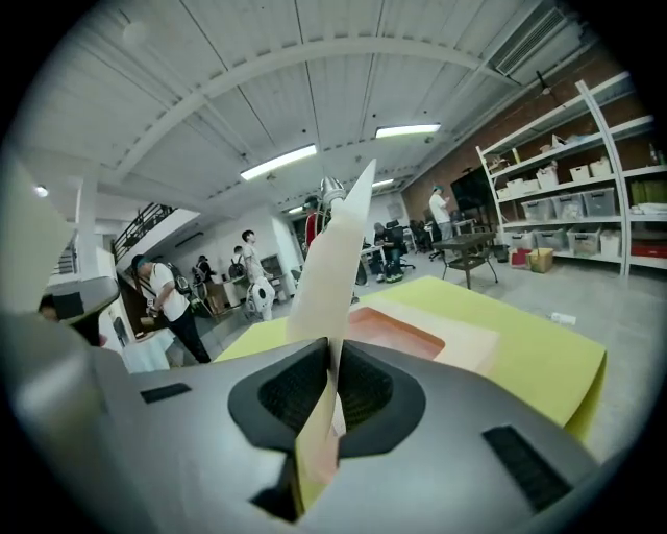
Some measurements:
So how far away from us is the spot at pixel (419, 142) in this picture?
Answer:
Around 9.7 ft.
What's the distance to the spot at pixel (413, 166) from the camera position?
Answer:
Around 14.2 ft.
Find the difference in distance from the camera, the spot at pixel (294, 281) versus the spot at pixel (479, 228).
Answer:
Around 5.4 ft.
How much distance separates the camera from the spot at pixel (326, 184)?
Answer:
Around 1.2 ft.
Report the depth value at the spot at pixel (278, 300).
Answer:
Around 13.7 ft.
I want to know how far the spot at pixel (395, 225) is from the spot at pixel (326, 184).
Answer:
Around 12.7 ft.
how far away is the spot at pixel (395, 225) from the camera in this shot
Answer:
Around 12.5 ft.
